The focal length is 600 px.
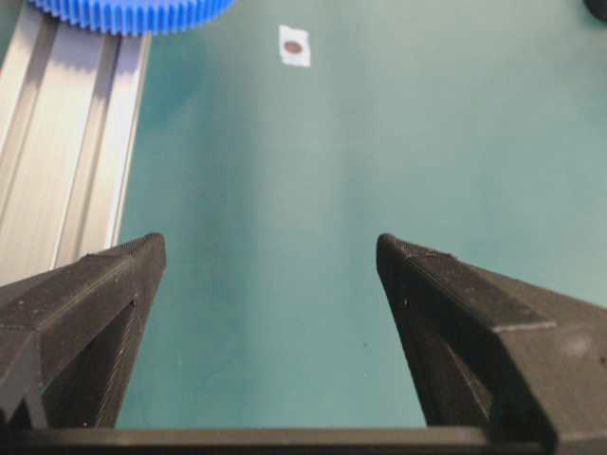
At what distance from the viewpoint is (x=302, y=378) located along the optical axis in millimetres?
218

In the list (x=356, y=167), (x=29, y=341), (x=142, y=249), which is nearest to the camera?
(x=29, y=341)

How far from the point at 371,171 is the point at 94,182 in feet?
0.417

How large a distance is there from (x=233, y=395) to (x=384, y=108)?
176 millimetres

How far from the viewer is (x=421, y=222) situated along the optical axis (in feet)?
0.904

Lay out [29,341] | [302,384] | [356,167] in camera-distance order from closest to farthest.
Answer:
[29,341] < [302,384] < [356,167]

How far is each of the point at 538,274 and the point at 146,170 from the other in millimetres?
180

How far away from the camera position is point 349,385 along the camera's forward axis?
0.726ft

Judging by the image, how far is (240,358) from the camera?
0.216 meters

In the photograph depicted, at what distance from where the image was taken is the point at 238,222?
0.250 meters

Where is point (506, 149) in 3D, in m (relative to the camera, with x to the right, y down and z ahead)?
(0.115, -0.040, 0.322)

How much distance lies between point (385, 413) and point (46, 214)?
0.141 meters

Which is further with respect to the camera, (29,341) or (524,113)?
(524,113)

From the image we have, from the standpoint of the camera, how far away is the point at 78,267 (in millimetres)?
126

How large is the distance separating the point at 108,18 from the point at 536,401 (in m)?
0.215

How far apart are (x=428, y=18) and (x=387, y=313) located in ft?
0.736

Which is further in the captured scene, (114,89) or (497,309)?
(114,89)

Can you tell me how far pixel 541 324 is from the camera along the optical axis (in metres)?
0.096

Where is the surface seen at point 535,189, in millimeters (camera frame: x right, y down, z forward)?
(124, -18, 308)

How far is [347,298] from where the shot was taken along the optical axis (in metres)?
0.242

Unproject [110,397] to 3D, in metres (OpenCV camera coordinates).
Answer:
(-0.038, 0.036, 0.126)

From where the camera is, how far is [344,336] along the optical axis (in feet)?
0.761
